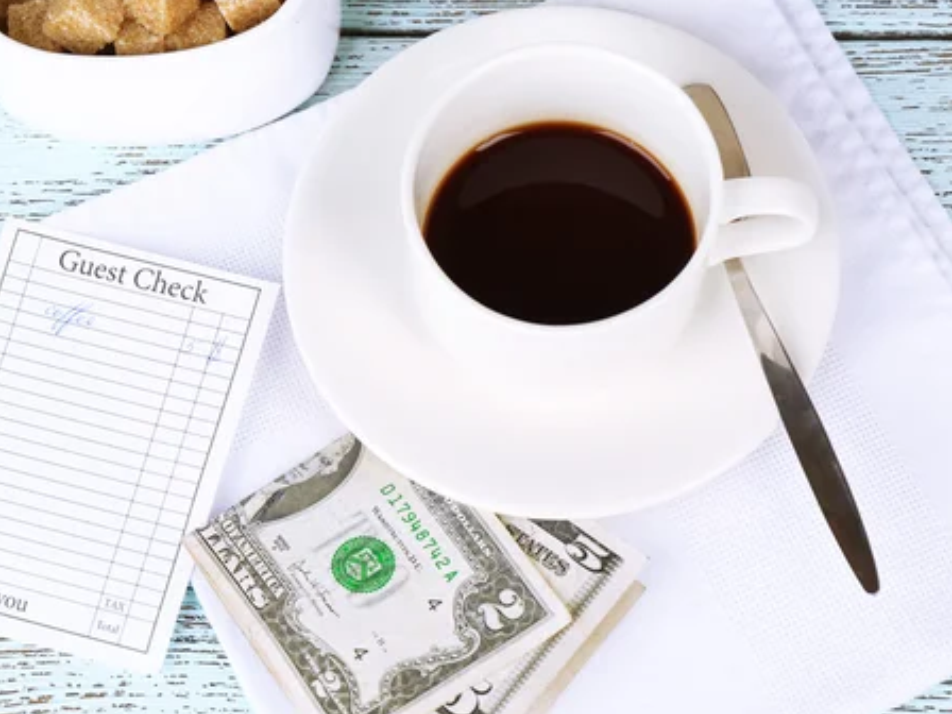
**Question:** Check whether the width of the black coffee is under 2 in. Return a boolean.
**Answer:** false

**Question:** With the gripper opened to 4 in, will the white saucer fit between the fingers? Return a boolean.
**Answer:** false

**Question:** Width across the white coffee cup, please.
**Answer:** 3.1 in

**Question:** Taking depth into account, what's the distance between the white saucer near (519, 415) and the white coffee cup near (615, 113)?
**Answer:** 3.1 in

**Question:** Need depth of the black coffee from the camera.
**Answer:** 20.3 in

